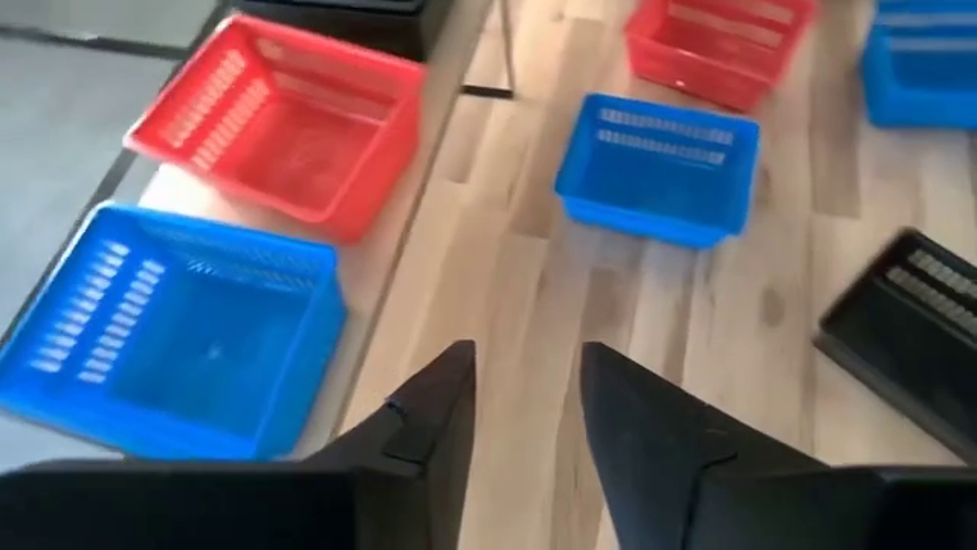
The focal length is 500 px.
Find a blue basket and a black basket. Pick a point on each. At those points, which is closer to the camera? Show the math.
Blue basket: at (164, 358), depth ≈ 29.6 cm
Black basket: at (896, 335), depth ≈ 39.1 cm
Depths: 29.6 < 39.1
Closer: blue basket
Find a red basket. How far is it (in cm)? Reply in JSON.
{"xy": [283, 116], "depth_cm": 36.1}
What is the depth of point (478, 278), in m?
0.455
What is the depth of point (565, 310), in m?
0.434
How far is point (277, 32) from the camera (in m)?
0.313
